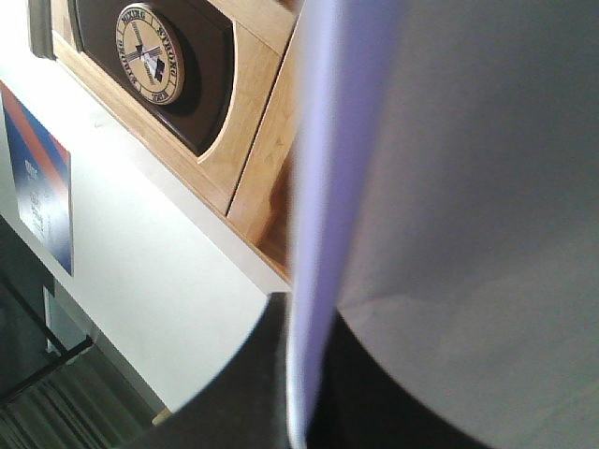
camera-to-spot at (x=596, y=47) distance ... 22 cm
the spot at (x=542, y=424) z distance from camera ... 36 cm
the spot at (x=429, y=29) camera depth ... 30 cm
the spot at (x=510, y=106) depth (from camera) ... 28 cm
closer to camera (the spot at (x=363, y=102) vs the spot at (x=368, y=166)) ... The spot at (x=363, y=102)
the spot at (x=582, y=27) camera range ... 25 cm
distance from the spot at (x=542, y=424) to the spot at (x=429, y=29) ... 30 cm
